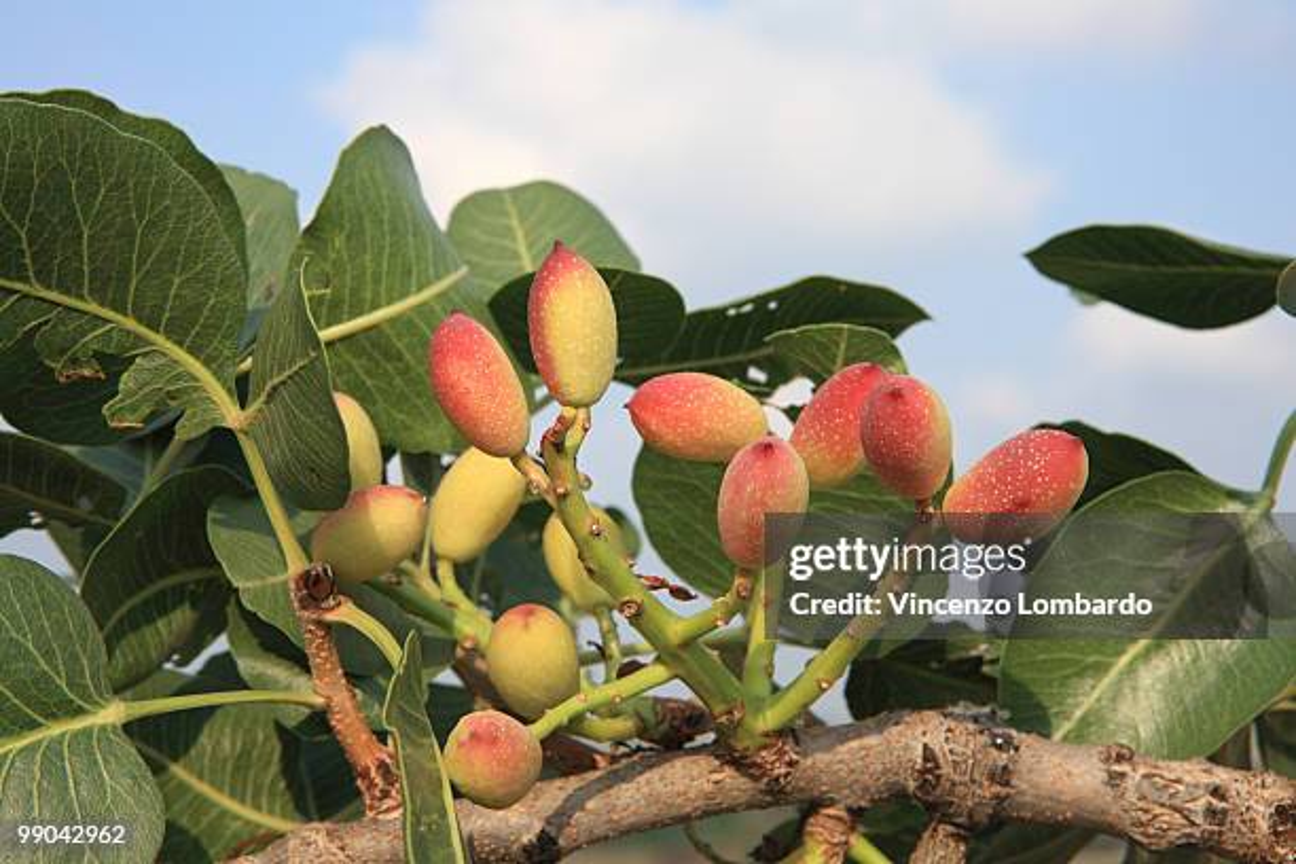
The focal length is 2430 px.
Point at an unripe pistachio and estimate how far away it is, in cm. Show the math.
Position in the image: (572, 329)
Edge pixels: (562, 244), (581, 405)
Size in pixels = √((581 − 562)² + (405 − 244)²) = 162 px
True size ≈ 2.1 cm
Distance from the camera = focal length × true size ÷ size in pixels = 2430 × 2.1 ÷ 162 = 31.5 cm
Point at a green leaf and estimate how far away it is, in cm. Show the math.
Position in the image: (382, 280)
Edge pixels: (361, 136), (403, 450)
Size in pixels = √((403 − 361)² + (450 − 136)²) = 317 px
True size ≈ 5.3 cm
Distance from the camera = focal length × true size ÷ size in pixels = 2430 × 5.3 ÷ 317 = 40.6 cm
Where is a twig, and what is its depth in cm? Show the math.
Position in the image: (342, 693)
Edge pixels: (301, 572), (386, 816)
Size in pixels = √((386 − 301)² + (816 − 572)²) = 258 px
True size ≈ 3.7 cm
Distance from the camera = focal length × true size ÷ size in pixels = 2430 × 3.7 ÷ 258 = 34.8 cm
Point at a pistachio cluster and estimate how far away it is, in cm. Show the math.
Position in the image: (600, 549)
Edge pixels: (327, 562), (1083, 447)
Size in pixels = √((1083 − 327)² + (562 − 447)²) = 765 px
True size ≈ 10.1 cm
Distance from the camera = focal length × true size ÷ size in pixels = 2430 × 10.1 ÷ 765 = 32.1 cm
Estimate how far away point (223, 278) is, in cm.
34.8
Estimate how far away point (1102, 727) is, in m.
0.375
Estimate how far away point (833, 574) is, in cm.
36.2
